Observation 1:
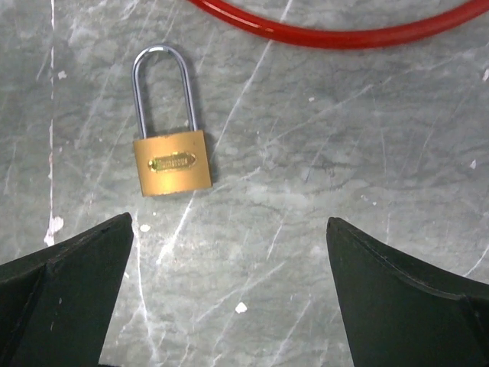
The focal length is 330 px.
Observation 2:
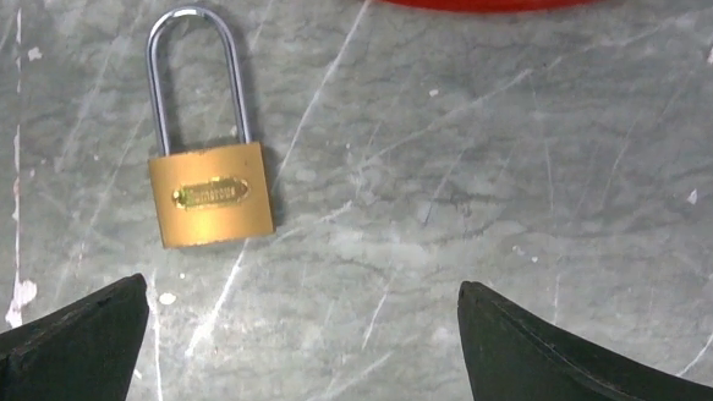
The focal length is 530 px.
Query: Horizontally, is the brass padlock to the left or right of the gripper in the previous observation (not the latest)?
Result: left
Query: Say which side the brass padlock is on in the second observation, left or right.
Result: left
